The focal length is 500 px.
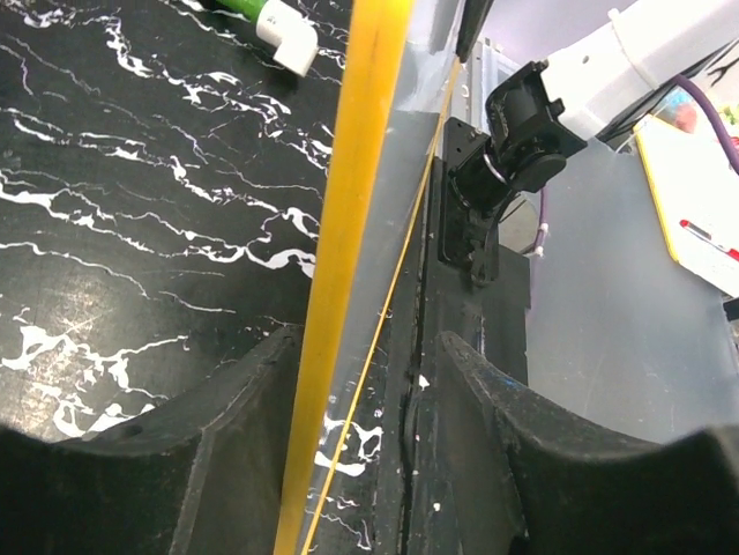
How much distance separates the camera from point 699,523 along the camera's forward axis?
0.03 meters

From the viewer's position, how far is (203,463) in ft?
0.21

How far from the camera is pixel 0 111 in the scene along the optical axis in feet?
1.14

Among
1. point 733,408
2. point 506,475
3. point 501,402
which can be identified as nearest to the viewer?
point 506,475

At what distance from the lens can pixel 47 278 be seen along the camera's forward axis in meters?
0.32

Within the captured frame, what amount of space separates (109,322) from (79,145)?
0.454 ft

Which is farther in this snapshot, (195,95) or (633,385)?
(633,385)

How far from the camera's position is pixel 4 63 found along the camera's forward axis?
0.36 m

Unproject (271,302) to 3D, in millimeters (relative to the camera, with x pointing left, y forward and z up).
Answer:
(75, 384, -19)

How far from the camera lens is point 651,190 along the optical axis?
0.76 m

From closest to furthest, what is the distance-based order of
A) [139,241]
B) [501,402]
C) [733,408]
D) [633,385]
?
1. [501,402]
2. [139,241]
3. [633,385]
4. [733,408]

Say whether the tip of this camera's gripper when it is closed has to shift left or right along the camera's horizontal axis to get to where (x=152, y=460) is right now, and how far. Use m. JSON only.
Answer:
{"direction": "left", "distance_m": 0.021}

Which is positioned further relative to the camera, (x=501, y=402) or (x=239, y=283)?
(x=239, y=283)

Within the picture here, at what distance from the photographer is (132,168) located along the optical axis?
37.6cm

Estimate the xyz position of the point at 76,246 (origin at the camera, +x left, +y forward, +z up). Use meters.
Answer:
(0.196, 0.333, 0.020)

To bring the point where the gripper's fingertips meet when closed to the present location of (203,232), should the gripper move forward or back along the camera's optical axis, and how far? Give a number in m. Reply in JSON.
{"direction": "forward", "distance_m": 0.232}

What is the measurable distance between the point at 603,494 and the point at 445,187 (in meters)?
0.49

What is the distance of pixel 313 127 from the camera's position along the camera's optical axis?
1.576 ft

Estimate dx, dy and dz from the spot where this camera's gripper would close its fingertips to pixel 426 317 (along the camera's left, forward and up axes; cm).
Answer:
(-5.3, 30.4, -1.7)

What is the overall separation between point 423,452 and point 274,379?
1.034 ft

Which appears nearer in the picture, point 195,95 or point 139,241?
point 139,241

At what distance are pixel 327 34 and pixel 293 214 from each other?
247 mm

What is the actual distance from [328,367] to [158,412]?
31mm

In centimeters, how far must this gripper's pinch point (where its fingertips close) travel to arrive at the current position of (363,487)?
24.6

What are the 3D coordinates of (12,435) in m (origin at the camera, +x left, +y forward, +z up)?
(0.026, 0.036, -0.011)

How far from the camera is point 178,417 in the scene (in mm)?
82

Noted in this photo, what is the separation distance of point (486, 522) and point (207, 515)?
44 millimetres
